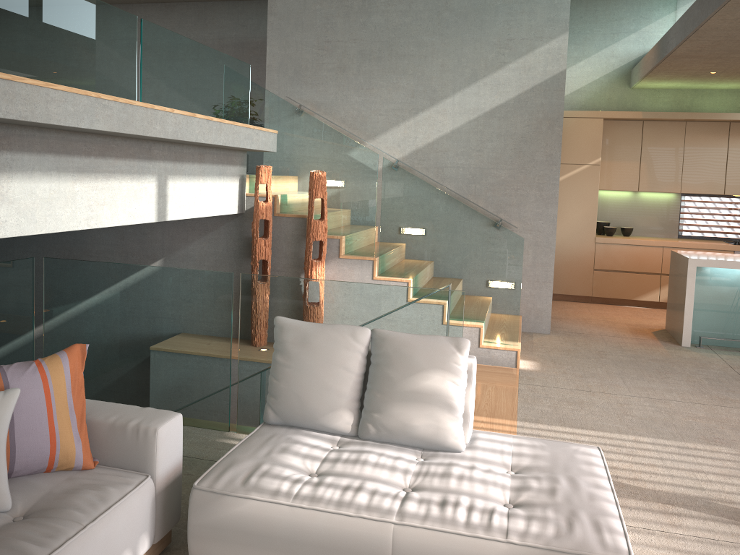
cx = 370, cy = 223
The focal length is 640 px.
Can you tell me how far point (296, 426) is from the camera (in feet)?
9.88

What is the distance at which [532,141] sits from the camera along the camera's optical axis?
668 centimetres

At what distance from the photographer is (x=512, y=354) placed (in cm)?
547

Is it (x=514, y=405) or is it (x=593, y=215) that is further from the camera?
(x=593, y=215)

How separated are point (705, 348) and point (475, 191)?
9.13 ft

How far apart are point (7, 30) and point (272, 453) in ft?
7.68

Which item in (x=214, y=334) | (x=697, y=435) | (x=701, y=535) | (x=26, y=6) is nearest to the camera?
(x=701, y=535)

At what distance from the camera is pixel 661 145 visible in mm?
8476

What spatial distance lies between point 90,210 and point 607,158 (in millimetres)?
6903

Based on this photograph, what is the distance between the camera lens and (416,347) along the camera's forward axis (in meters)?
2.90

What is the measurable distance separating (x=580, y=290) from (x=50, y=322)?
262 inches

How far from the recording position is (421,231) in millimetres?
5676

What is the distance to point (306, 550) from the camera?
228 centimetres

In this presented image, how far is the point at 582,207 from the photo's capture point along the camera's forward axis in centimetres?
854

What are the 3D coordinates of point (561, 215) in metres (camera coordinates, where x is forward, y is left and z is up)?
(8.62, -2.58, 0.11)

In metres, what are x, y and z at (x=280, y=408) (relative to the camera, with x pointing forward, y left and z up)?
(2.98, 0.42, -0.86)

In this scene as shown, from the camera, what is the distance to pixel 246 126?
5.21 meters

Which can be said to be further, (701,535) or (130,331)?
(130,331)

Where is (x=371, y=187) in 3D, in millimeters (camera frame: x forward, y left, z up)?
(5761, -10, 328)

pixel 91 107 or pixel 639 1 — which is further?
pixel 639 1

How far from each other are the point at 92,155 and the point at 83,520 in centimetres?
232

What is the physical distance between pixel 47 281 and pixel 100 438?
1950 millimetres

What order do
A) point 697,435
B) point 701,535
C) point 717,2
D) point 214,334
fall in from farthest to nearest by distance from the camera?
1. point 717,2
2. point 697,435
3. point 214,334
4. point 701,535
